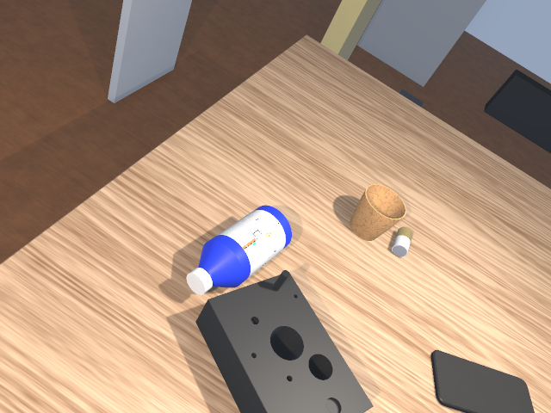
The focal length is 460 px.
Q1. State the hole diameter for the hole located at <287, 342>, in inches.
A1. 1.6

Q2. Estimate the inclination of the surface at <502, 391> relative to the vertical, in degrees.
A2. 90

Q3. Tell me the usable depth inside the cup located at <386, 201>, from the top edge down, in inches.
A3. 2.5

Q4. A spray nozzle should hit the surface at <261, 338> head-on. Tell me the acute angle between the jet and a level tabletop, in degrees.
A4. 90

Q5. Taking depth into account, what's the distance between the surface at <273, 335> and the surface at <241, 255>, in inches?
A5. 4.0

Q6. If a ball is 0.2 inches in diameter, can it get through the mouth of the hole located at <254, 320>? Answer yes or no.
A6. Yes.

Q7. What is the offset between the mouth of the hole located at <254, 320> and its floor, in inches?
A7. 0.3

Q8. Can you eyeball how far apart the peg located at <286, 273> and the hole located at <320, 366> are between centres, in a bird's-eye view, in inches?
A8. 4.1

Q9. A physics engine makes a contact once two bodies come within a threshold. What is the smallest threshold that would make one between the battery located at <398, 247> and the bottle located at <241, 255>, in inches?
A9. 8.1

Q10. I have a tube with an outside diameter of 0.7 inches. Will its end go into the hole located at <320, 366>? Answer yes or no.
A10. Yes.

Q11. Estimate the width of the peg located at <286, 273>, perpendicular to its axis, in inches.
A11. 0.4

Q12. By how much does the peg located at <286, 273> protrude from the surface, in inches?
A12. 1.3

